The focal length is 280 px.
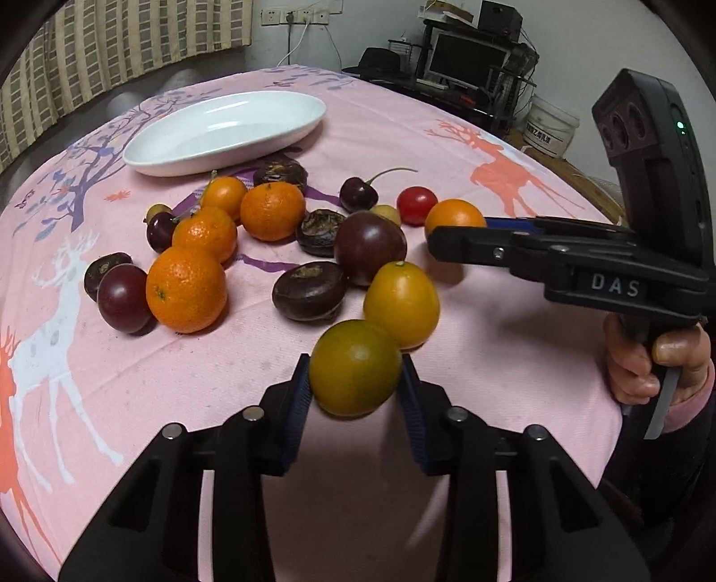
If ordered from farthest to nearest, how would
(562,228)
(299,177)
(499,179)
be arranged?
(499,179) → (299,177) → (562,228)

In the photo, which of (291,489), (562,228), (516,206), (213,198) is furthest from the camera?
(516,206)

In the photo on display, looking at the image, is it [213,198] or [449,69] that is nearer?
[213,198]

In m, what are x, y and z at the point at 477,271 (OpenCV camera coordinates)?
(0.084, -0.016, 0.174)

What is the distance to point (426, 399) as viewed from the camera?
8.7 centimetres

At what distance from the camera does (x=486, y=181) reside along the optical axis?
25.4 cm

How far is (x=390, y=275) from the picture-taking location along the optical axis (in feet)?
0.402

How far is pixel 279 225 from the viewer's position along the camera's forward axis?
0.533ft

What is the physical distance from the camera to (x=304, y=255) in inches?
6.80

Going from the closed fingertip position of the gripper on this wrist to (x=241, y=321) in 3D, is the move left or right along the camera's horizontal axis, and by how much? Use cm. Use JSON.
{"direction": "left", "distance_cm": 6.0}

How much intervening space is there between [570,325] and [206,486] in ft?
0.761

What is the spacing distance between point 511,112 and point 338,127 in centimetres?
113.3

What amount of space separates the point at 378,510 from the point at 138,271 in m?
0.168

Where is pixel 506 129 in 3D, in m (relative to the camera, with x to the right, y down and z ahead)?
(0.719, -0.783, 0.982)

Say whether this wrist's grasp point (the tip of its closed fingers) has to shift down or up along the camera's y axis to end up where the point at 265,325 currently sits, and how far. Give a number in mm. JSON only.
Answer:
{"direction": "up", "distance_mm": 19}

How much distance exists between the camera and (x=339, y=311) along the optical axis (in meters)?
0.148

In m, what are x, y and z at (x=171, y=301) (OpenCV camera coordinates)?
(-0.085, 0.003, 0.108)

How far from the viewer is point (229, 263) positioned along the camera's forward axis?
163 millimetres

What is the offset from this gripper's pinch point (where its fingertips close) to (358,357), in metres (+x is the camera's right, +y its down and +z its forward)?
(0.002, -0.013, -0.034)

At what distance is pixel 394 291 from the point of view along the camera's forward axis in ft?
0.391

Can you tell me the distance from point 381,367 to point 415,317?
0.032 metres

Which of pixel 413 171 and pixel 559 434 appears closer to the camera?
pixel 559 434

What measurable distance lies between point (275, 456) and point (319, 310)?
2.91 inches

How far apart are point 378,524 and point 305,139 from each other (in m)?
0.338

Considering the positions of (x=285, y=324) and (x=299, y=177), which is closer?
(x=285, y=324)

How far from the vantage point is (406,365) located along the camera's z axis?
0.358 ft

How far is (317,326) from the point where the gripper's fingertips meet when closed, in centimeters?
2.8
